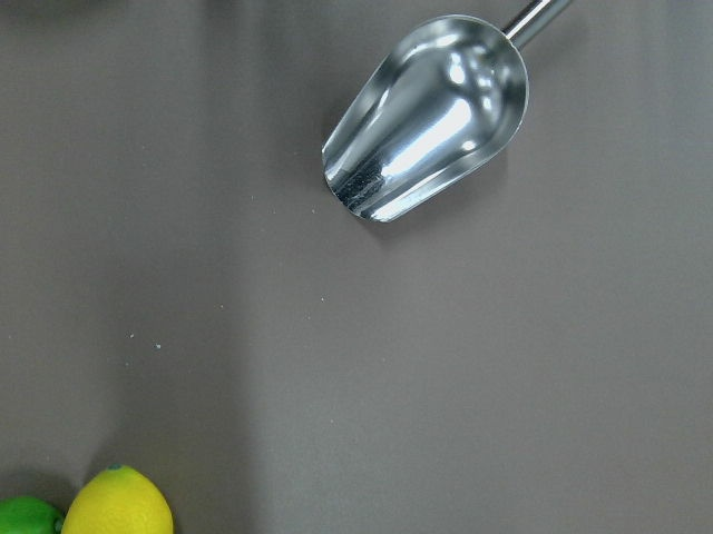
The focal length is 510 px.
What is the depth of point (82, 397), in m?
0.36
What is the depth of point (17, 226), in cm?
35.5
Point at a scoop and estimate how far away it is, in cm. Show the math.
Pixel: (441, 106)
Opposite edges: (393, 52), (507, 142)
Apparent span = sqrt((507 - 393)^2 + (142 - 52)^2) = 145 px
Physical span: about 9.7 cm
Depth = focal length * physical span / apparent span = 510 * 9.7 / 145 = 34.1 cm
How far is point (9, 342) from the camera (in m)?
0.35
